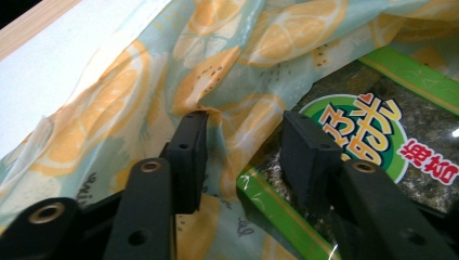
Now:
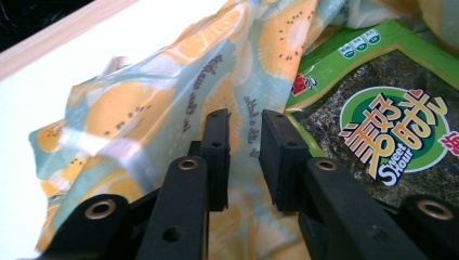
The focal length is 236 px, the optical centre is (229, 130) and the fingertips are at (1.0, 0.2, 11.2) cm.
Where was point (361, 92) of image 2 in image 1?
[309, 105]
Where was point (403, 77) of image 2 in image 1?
[350, 81]
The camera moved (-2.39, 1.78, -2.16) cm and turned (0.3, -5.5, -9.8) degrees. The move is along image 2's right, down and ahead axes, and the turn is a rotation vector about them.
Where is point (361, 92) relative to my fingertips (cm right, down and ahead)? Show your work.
Same point in image 1: (309, 105)
Lens distortion: small
With the camera's turn undone = (309, 105) rotated by (-0.3, 5.5, 9.8) degrees = (338, 122)
Shift in y = 122 − 92 = 30 px
Pixels from centre = 122 − 130 = -8 px
Depth = (focal length × move down − pixels from centre × move ahead) ÷ shift = (236 × 1.78 − (-8) × (-2.16)) ÷ 30 = (420.08 − 17.28) ÷ 30 = 402.8 ÷ 30 = 13.4 cm
Right of the camera = (x − centre x) × depth ÷ focal length = (361 − 229) × 13.4 ÷ 236 = 7.5 cm
Down from the camera = (y − centre y) × depth ÷ focal length = (92 − 130) × 13.4 ÷ 236 = -2.2 cm
Offset = (right, down, depth) − fingertips = (7.5, -2.2, 13.4) − (1.0, 0.2, 11.2) = (6.5, -2.4, 2.2) cm
Is that point where the fingertips would close? no
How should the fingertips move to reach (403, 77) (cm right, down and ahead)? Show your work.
Same point in image 1: (350, 81)
Lens distortion: small
With the camera's turn undone = (350, 81) rotated by (-0.3, 5.5, 9.8) degrees = (387, 104)
Shift in y = 104 − 77 = 27 px
Pixels from centre = 104 − 130 = -26 px
Depth = (focal length × move down − pixels from centre × move ahead) ÷ shift = (236 × 1.78 − (-26) × (-2.16)) ÷ 27 = (420.08 − 56.16) ÷ 27 = 363.92 ÷ 27 = 13.5 cm
Right of the camera ≈ 10.1 cm
Down from the camera ≈ -3.1 cm
Offset = (right, down, depth) − fingertips = (10.1, -3.1, 13.5) − (1.0, 0.2, 11.2) = (9.1, -3.3, 2.3) cm
Is that point where the fingertips would close? no
